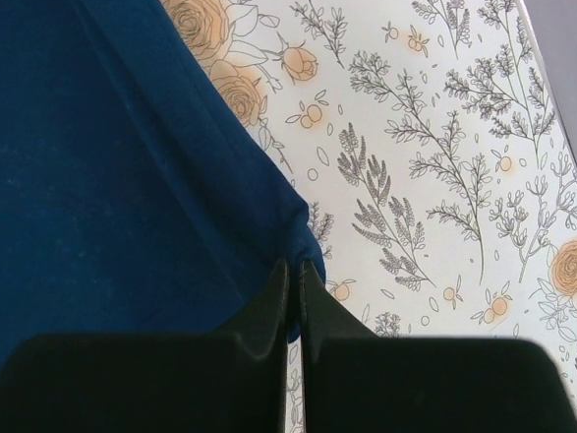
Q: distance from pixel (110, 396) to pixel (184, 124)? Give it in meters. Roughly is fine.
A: 0.13 m
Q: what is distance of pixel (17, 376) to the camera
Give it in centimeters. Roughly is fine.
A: 3 cm
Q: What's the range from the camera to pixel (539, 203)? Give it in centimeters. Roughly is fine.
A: 25 cm
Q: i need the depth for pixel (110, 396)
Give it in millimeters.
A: 31 mm
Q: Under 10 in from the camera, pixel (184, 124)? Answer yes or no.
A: Yes
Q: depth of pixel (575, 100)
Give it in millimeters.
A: 248 mm
